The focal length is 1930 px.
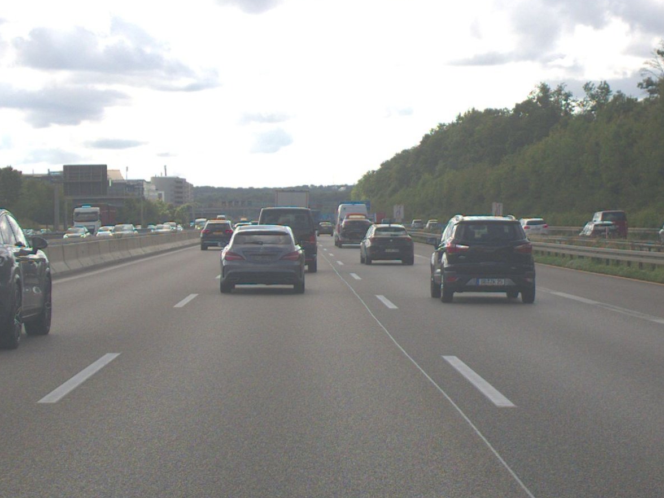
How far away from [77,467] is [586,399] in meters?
6.11

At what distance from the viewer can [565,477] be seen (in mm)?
11464

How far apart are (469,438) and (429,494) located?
268cm

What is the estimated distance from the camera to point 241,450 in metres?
12.5

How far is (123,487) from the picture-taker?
430 inches

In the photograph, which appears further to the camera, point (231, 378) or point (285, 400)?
point (231, 378)

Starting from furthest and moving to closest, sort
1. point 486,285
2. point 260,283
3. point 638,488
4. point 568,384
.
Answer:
point 260,283 → point 486,285 → point 568,384 → point 638,488

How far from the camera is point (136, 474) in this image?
452 inches

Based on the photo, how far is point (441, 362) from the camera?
20.4m

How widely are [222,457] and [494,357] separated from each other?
30.9ft

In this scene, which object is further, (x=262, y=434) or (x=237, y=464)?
(x=262, y=434)

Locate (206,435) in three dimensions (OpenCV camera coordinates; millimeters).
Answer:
(-881, 1297, 13594)

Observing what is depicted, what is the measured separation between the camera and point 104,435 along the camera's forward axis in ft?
44.2

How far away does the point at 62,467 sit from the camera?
1164cm

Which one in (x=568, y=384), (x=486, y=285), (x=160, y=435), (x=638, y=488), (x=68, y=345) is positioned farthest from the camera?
(x=486, y=285)

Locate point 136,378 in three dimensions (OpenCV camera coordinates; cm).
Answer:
(-184, 121, 1817)

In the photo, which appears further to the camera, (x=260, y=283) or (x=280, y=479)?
(x=260, y=283)

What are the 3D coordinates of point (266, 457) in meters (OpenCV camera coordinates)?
(-0.42, 1.33, 12.42)

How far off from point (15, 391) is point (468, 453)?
5550mm

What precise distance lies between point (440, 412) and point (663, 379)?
406 cm

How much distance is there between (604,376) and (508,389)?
1.89 m

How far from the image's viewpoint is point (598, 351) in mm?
22451

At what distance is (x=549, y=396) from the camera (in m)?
16.5
